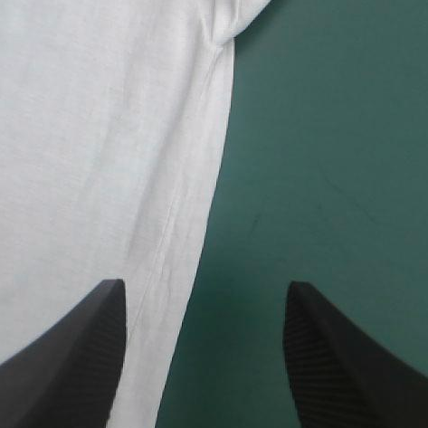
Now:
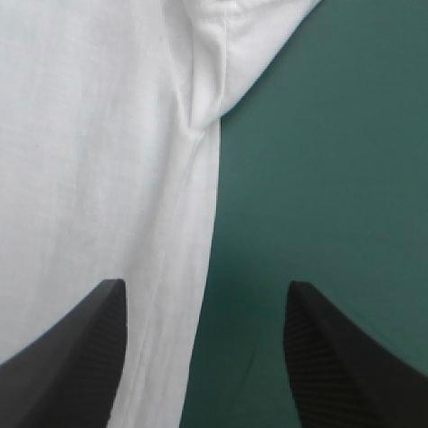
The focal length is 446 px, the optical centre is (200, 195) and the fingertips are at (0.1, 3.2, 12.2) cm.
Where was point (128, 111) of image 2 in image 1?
[164, 32]
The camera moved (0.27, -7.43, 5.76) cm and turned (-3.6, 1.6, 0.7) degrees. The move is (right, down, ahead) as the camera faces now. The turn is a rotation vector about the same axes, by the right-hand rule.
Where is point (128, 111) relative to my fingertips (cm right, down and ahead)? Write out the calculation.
Match in image 1: (164, 32)
Lens distortion: small
Corrected for the turn = (164, 32) rotated by (3.6, -1.6, -0.7) degrees = (148, -1)
Disparity in y = -1 - 111 = -112 px
Pixels from centre = -1 - 195 = -196 px
Depth = (focal length × move down - pixels from centre × move ahead) / disparity = (446 × (-7.43) - (-196) × 5.76) / (-112) = (-3313.78 - (-1128.96)) / (-112) = -2184.82 / (-112) = 19.5 cm
Right of the camera = (x - centre x) × depth / focal length = (128 - 200) × 19.5 / 446 = -3.1 cm
Down from the camera = (y - centre y) × depth / focal length = (111 - 195) × 19.5 / 446 = -3.7 cm
From the fingertips = (right, down, depth) - fingertips = (-3.1, -3.7, 19.5) - (0.1, 3.2, 12.2) = (-3.2, -6.9, 7.3) cm
Between the fingers? no
